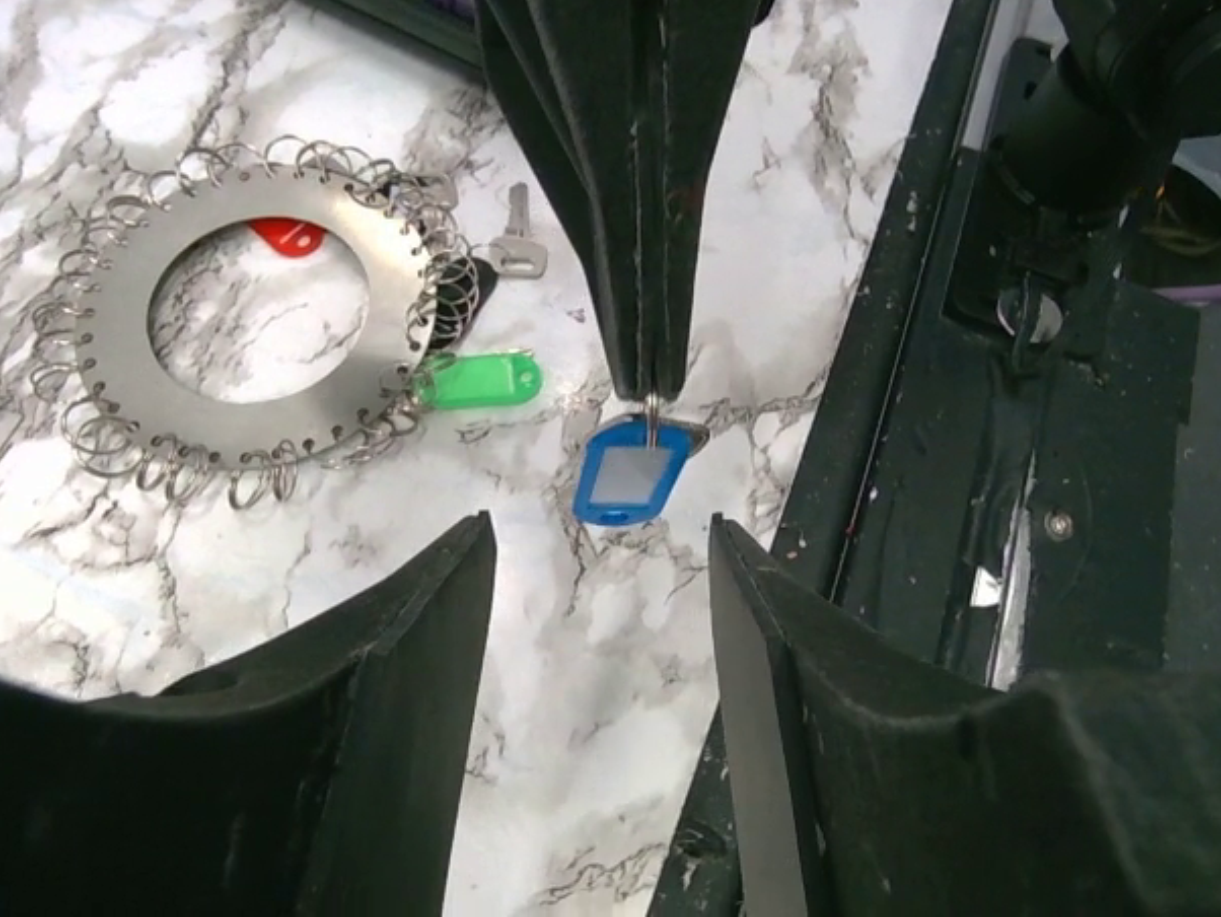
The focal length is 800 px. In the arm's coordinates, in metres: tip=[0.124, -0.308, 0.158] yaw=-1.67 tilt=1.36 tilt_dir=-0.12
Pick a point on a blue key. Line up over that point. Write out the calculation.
Blue key: pixel (625, 479)
Spot straight below the gripper: (578, 685)
Error right in the image ≈ 0.005 m
Error up in the image ≈ 0.019 m
Image right, in the arm's axes = (cos(yaw), sin(yaw)) = (cos(-1.67), sin(-1.67)) = (-0.099, -0.995)
Image up, in the arm's axes = (-sin(yaw), cos(yaw)) = (0.995, -0.099)
Move = error right · image right + error up · image up = 0.005 · (-0.099, -0.995) + 0.019 · (0.995, -0.099) = (0.018, -0.007) m
Target = tip + move = (0.124, -0.308) + (0.018, -0.007) = (0.142, -0.315) m
Distance to move = √(0.018² + (-0.007)²) = 0.019 m
Lined up to begin with (within 0.02 m)? 0.019 < 0.02, so yes
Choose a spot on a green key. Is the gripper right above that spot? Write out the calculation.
Green key: pixel (499, 378)
Spot straight below the gripper: (578, 685)
Error right in the image ≈ -0.035 m
Error up in the image ≈ 0.116 m
Image right, in the arm's axes = (cos(yaw), sin(yaw)) = (cos(-1.67), sin(-1.67)) = (-0.099, -0.995)
Image up, in the arm's axes = (-sin(yaw), cos(yaw)) = (0.995, -0.099)
Move = error right · image right + error up · image up = -0.035 · (-0.099, -0.995) + 0.116 · (0.995, -0.099) = (0.119, 0.023) m
Target = tip + move = (0.124, -0.308) + (0.119, 0.023) = (0.243, -0.285) m
Distance to move = √(0.119² + 0.023²) = 0.121 m
Lined up (within 0.02 m)? 0.121 ≥ 0.02, so no
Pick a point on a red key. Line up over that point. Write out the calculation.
Red key: pixel (293, 238)
Spot straight below the gripper: (578, 685)
Error right in the image ≈ -0.128 m
Error up in the image ≈ 0.181 m
Image right, in the arm's axes = (cos(yaw), sin(yaw)) = (cos(-1.67), sin(-1.67)) = (-0.099, -0.995)
Image up, in the arm's axes = (-sin(yaw), cos(yaw)) = (0.995, -0.099)
Move = error right · image right + error up · image up = -0.128 · (-0.099, -0.995) + 0.181 · (0.995, -0.099) = (0.193, 0.109) m
Target = tip + move = (0.124, -0.308) + (0.193, 0.109) = (0.317, -0.199) m
Distance to move = √(0.193² + 0.109²) = 0.222 m
Lined up to begin with (within 0.02 m)? 0.222 ≥ 0.02, so no
